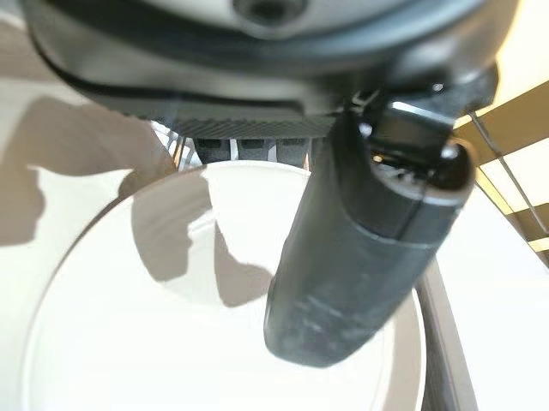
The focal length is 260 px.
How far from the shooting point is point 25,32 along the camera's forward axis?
144 millimetres

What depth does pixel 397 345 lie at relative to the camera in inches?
5.68

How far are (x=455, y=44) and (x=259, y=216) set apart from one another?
0.117 metres

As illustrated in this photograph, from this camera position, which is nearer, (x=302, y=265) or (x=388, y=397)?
(x=302, y=265)

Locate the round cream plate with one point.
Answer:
[197,342]

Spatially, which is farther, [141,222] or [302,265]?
[141,222]

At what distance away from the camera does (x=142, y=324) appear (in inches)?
5.65

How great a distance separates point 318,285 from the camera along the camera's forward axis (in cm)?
6.4

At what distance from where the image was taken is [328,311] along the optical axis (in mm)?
66

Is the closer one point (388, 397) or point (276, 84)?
point (276, 84)

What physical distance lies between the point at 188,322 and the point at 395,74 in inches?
6.13

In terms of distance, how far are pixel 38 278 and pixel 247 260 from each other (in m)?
0.102

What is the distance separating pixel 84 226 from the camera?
5.69 inches

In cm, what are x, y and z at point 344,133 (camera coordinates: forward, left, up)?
(5.2, -1.1, 1.7)

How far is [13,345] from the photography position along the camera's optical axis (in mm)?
119

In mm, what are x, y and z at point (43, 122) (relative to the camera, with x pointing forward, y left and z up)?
(135, 126, 49)

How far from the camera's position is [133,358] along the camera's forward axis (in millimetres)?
140

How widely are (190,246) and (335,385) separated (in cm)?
11.5
